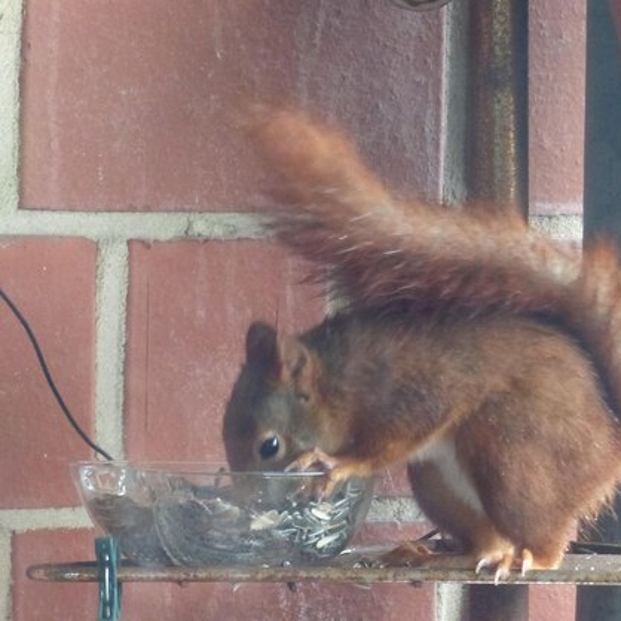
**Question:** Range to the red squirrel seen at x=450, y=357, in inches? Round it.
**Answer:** The red squirrel seen at x=450, y=357 sits about 41in away.

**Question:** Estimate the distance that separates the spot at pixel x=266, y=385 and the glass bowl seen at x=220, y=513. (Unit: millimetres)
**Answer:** 84mm or so.

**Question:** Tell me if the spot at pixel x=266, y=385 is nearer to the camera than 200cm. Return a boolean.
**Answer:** True

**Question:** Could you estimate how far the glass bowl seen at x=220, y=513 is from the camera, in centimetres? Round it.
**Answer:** I'd estimate 98cm.

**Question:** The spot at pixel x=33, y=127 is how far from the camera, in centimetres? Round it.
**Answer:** 109cm from the camera.

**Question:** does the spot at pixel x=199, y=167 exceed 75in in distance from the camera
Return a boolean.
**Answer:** False

